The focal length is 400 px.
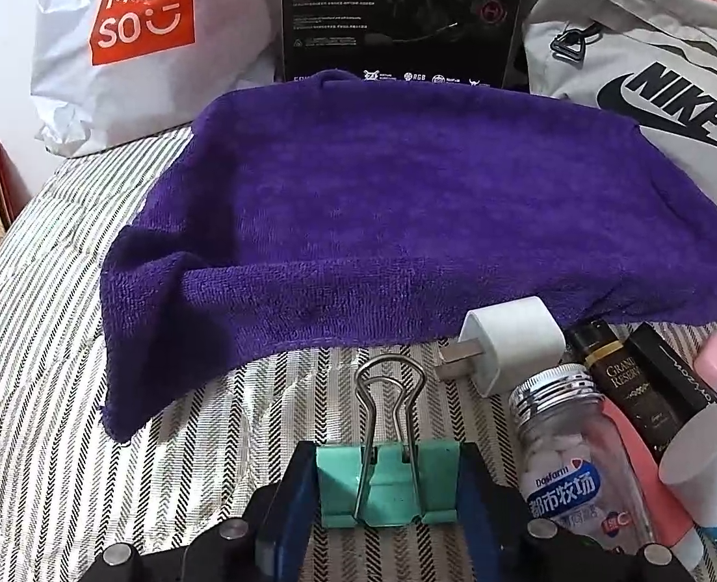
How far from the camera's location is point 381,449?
0.354ft

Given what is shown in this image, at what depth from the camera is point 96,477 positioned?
0.373ft

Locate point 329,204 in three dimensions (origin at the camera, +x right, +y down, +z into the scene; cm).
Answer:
(-1.6, -4.6, 21.0)

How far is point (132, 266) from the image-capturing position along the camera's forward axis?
0.12 meters

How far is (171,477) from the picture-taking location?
0.380 ft

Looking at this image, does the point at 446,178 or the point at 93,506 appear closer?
the point at 93,506

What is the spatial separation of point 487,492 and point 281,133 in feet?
0.84

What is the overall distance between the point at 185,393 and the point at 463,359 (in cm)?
10.4

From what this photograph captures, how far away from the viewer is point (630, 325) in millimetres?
159

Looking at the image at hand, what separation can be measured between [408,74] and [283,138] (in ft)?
0.53

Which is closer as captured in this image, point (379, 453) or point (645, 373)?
point (379, 453)

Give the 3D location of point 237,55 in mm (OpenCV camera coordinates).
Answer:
(-106, -207, 292)

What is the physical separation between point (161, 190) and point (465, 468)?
172 millimetres

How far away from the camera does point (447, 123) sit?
0.28 metres

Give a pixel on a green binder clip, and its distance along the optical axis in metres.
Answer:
(385, 488), 0.105 metres

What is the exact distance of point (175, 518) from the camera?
10.6cm

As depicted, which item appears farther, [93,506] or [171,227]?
[171,227]

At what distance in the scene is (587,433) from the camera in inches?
3.72
